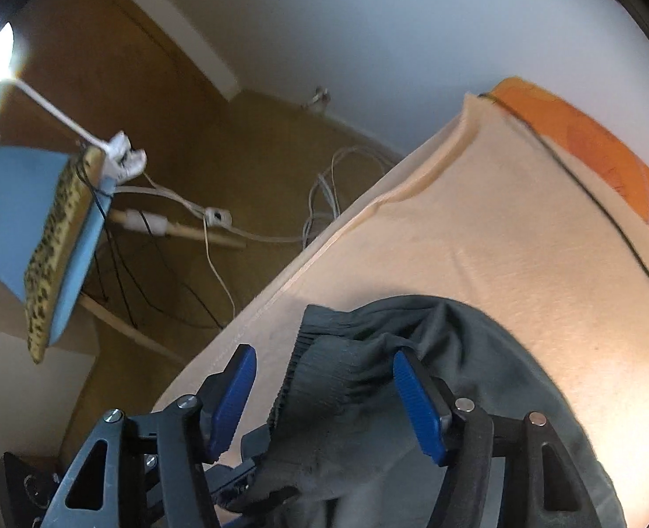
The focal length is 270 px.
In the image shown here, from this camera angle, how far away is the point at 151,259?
0.841 m

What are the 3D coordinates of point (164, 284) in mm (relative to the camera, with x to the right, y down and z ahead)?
(-534, 64, 791)

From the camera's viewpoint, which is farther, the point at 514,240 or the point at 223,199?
the point at 223,199

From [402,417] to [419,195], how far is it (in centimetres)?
13.2

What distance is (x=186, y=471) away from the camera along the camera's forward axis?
0.135ft

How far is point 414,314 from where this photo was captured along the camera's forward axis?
13.6 centimetres

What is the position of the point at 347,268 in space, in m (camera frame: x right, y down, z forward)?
(0.014, 0.002, 0.168)

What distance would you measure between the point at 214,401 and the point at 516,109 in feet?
0.927

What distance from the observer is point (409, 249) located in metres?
0.155

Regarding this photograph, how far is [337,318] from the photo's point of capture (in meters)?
0.148

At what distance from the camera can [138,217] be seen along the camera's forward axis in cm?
46.9

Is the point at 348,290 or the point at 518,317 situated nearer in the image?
the point at 518,317

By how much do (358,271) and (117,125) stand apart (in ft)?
4.008

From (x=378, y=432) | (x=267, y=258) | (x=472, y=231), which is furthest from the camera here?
(x=267, y=258)

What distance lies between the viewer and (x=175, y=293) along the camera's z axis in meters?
0.768

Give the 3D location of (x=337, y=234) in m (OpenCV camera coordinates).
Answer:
(0.009, -0.020, 0.180)

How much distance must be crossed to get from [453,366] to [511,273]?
0.200 feet

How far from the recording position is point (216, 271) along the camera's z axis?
2.434 ft

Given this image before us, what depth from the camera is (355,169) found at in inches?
27.75

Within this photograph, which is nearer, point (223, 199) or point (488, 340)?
point (488, 340)

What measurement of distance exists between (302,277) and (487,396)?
0.136m

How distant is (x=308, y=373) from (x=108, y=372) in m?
1.204

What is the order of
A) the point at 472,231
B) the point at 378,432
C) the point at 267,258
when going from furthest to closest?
the point at 267,258 → the point at 472,231 → the point at 378,432
